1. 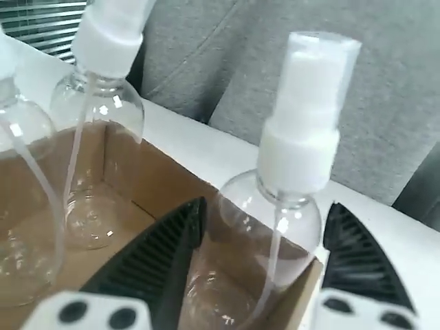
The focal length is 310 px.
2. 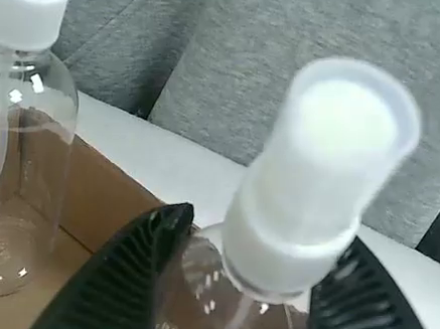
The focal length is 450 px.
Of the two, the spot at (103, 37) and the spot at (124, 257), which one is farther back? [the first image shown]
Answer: The spot at (103, 37), I'd say.
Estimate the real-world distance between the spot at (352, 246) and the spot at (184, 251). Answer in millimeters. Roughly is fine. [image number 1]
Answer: Straight line: 59 mm.
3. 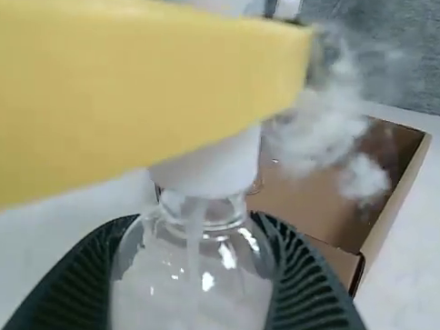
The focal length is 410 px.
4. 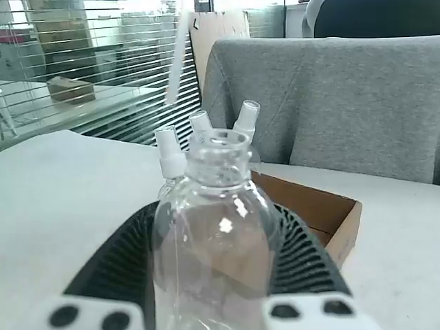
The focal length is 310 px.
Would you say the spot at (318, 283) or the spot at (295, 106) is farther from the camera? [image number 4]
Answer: It's the spot at (295, 106).
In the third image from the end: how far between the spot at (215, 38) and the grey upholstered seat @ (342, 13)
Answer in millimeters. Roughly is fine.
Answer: Roughly 72 mm in a straight line.
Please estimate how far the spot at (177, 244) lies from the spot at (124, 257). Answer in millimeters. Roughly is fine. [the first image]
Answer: Around 20 mm.
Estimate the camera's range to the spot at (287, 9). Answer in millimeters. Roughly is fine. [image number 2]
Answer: Roughly 234 mm.
